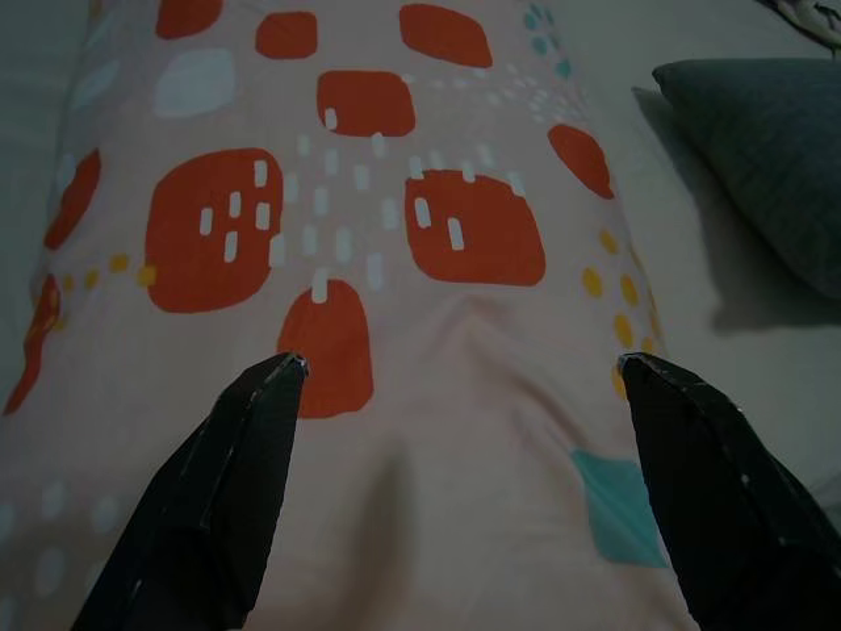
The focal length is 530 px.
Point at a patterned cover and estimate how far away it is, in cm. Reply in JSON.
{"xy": [394, 237], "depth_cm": 23.9}
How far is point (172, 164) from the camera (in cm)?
26.6
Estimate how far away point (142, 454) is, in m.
0.201
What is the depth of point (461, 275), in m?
0.233
